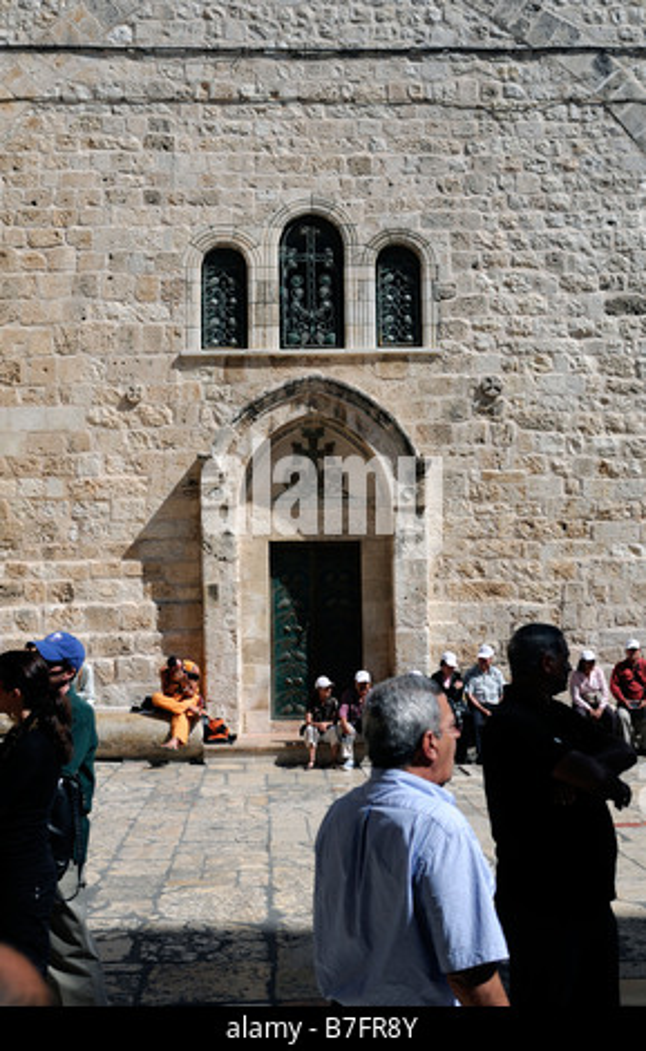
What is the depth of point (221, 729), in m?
10.453
